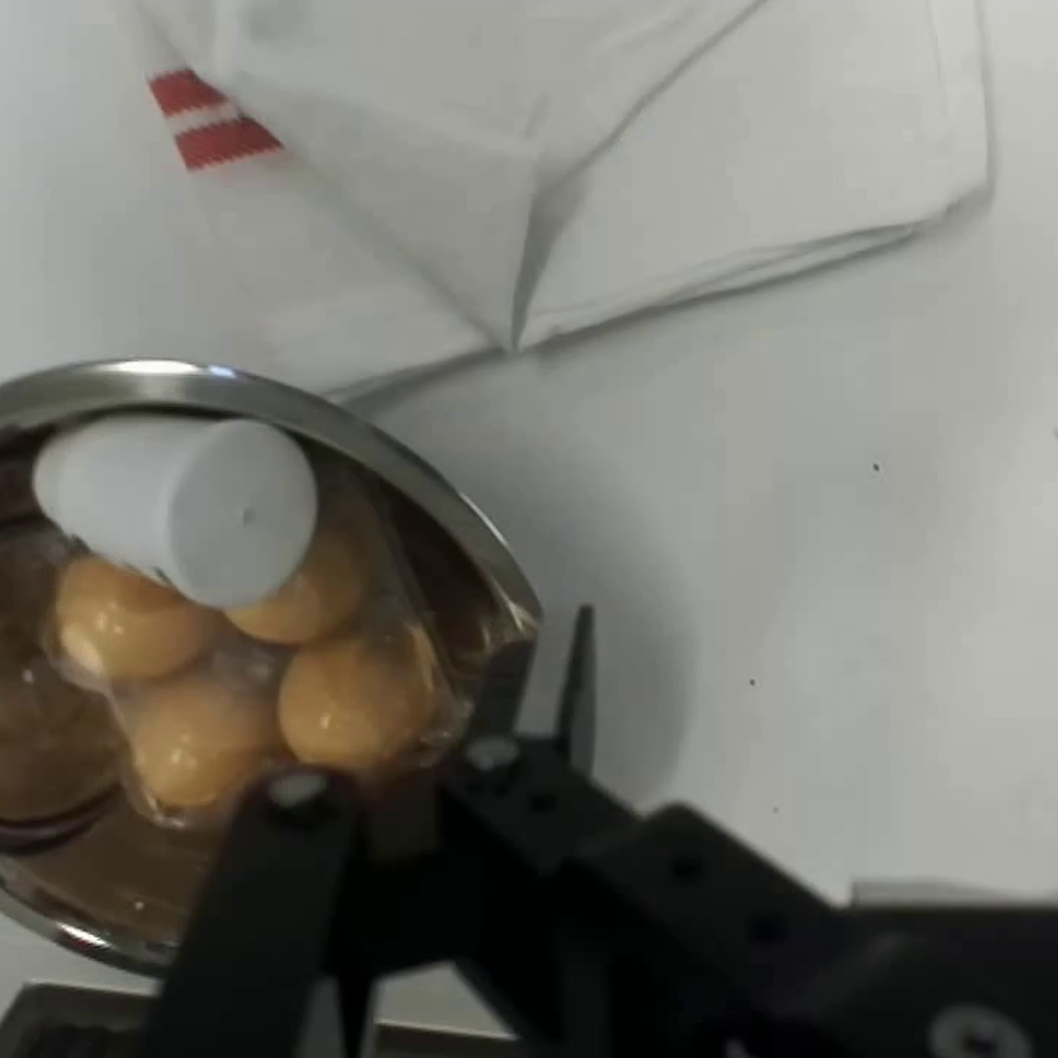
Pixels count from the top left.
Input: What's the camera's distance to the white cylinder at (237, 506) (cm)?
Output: 26.1
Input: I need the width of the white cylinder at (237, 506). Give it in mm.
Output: 40
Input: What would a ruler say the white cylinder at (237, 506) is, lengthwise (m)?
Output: 0.064
